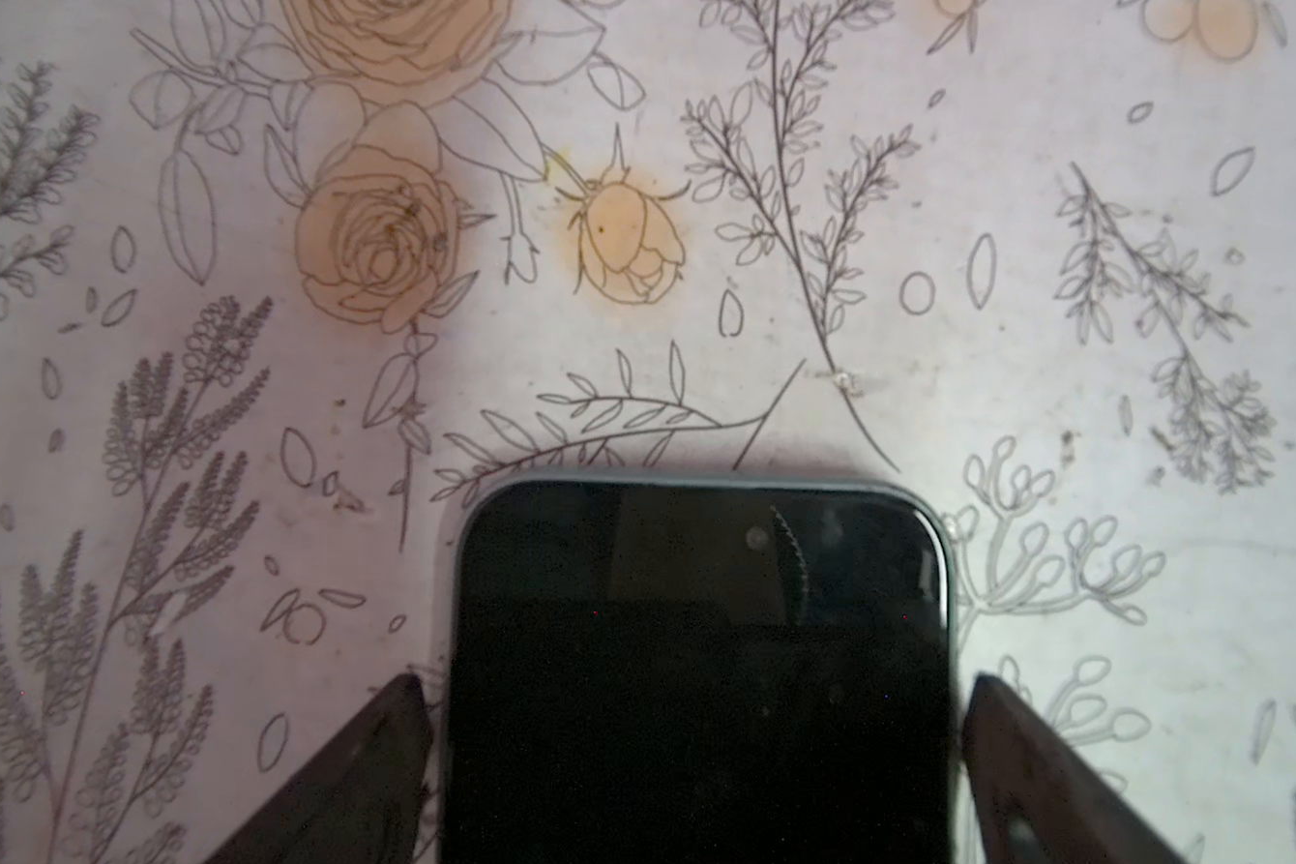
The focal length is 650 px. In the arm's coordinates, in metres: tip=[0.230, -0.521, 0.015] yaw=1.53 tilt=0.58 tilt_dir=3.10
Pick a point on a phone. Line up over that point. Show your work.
Phone: at (698, 685)
Going straight down, the gripper lands at: (697, 714)
Gap right in the image ≈ 0.000 m
Gap up in the image ≈ 0.004 m
Image right, in the arm's axes = (cos(yaw), sin(yaw)) = (cos(1.53), sin(1.53)) = (0.041, 0.999)
Image up, in the arm's axes = (-sin(yaw), cos(yaw)) = (-0.999, 0.041)
Move = gap right · image right + gap up · image up = 0.000 · (0.041, 0.999) + 0.004 · (-0.999, 0.041) = (-0.004, 0.000) m
New position = tip + move = (0.230, -0.521) + (-0.004, 0.000) = (0.226, -0.521) m
Distance to move = √((-0.004)² + 0.000²) = 0.004 m
Lined up before moving (within 0.02 m)? 0.004 < 0.02, so yes
